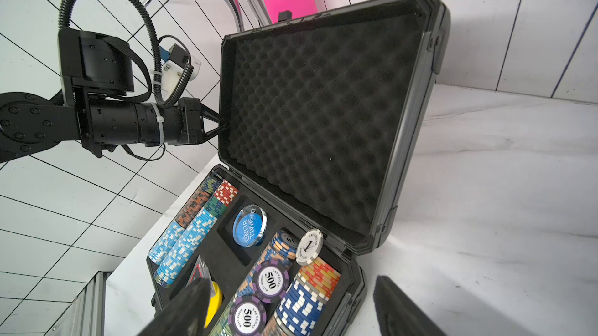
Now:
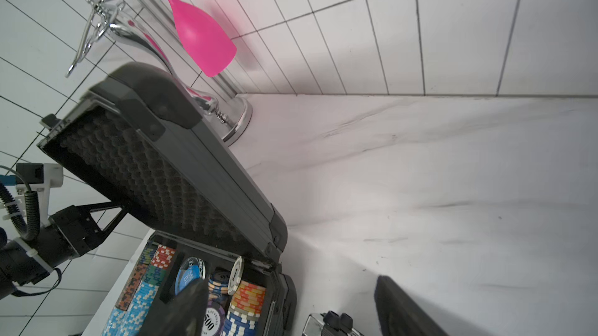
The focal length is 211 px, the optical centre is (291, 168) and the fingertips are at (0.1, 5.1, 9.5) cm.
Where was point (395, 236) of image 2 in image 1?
[505, 257]
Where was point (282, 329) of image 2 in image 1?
[345, 321]
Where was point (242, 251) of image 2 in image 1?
[320, 223]
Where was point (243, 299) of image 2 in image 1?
[317, 277]
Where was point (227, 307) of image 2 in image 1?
[291, 273]
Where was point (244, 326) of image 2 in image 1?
[313, 304]
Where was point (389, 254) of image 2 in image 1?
[495, 276]
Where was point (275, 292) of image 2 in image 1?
[352, 283]
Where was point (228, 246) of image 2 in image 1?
[305, 212]
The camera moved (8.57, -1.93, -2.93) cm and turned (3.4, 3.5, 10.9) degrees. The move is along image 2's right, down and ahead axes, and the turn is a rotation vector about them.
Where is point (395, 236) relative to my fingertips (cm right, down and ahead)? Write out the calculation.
In image 1: (505, 257)
Lens distortion: small
Without the rotation = (505, 257) rotated by (-3.4, -3.5, -10.9) degrees = (498, 226)
Disparity in x = 498 - 395 = 103 px
Pixels from centre = 498 - 291 = 207 px
Depth = (focal length × move right - pixels from centre × move ahead) / disparity = (211 × 8.57 - 207 × (-2.93)) / 103 = (1808.27 - (-606.51)) / 103 = 2414.78 / 103 = 23.4 cm
Right of the camera ≈ 11.7 cm
Down from the camera ≈ 7.0 cm
From the fingertips = (right, down, depth) - fingertips = (11.7, 7.0, 23.4) - (0.1, 5.1, 9.5) = (11.6, 1.9, 13.9) cm
Between the fingers? no
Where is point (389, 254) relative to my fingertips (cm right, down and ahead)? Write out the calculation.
In image 1: (495, 276)
Lens distortion: small
Without the rotation = (495, 276) rotated by (-3.4, -3.5, -10.9) degrees = (493, 247)
Disparity in x = 493 - 389 = 104 px
Pixels from centre = 493 - 291 = 202 px
Depth = (focal length × move right - pixels from centre × move ahead) / disparity = (211 × 8.57 - 202 × (-2.93)) / 104 = (1808.27 - (-591.86)) / 104 = 2400.13 / 104 = 23.1 cm
Right of the camera ≈ 10.8 cm
Down from the camera ≈ 8.8 cm
From the fingertips = (right, down, depth) - fingertips = (10.8, 8.8, 23.1) - (0.1, 5.1, 9.5) = (10.7, 3.7, 13.6) cm
Between the fingers? no
